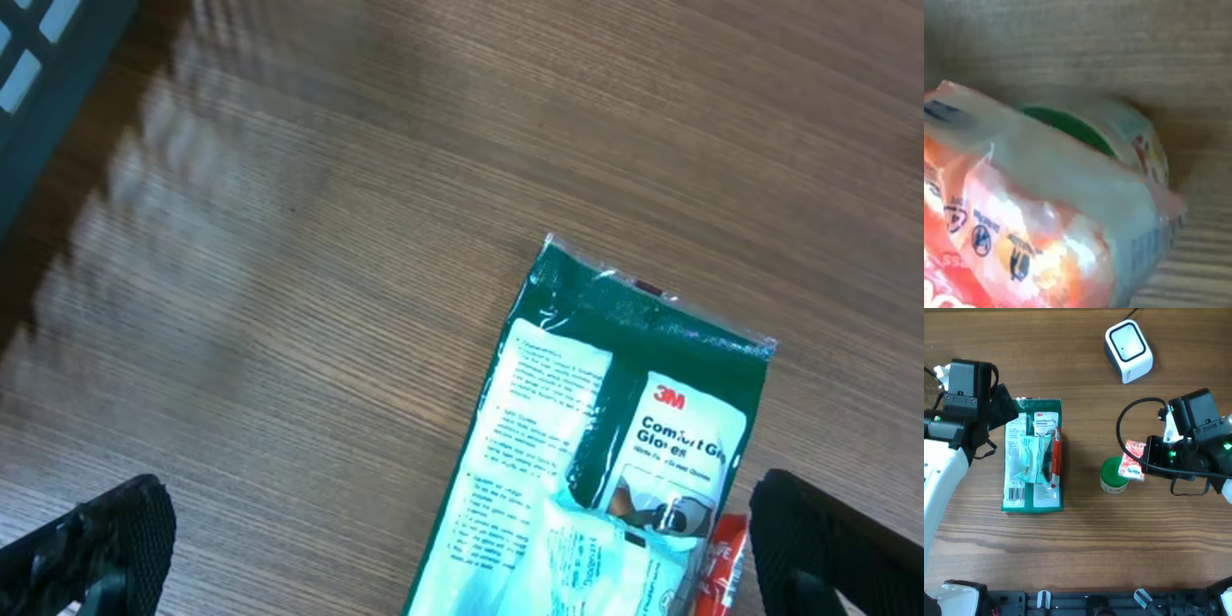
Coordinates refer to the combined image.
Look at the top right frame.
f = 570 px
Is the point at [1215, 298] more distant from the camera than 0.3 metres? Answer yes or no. no
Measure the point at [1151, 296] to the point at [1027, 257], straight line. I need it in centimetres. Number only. 18.4
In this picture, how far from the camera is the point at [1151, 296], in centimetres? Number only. 25.5
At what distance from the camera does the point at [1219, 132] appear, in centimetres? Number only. 23.1
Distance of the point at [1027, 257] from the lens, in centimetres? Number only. 8.2
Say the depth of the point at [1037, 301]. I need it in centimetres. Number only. 8.2
